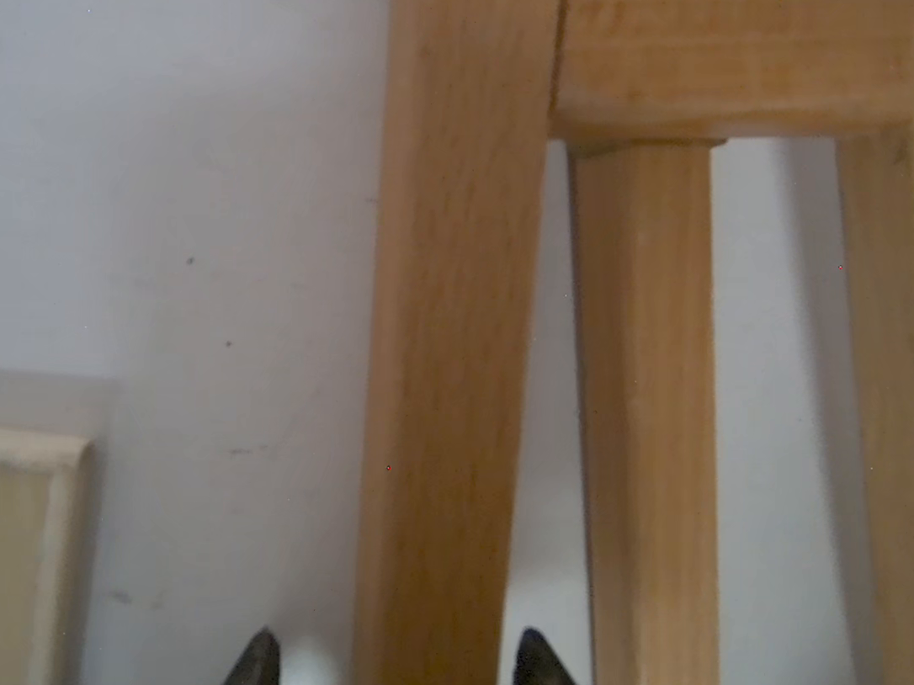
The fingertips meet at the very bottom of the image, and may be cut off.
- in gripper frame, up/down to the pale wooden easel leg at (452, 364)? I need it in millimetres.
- up by 53 millimetres
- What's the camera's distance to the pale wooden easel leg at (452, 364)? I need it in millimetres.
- 71 millimetres
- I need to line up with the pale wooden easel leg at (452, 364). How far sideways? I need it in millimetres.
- right by 7 millimetres
